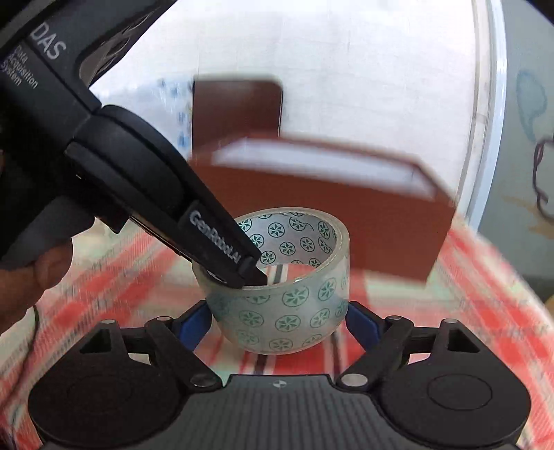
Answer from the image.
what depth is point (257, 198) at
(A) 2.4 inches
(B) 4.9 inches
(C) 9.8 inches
C

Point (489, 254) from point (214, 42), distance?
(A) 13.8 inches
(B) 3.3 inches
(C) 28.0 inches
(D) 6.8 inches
C

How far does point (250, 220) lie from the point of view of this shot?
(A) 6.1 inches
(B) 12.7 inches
A

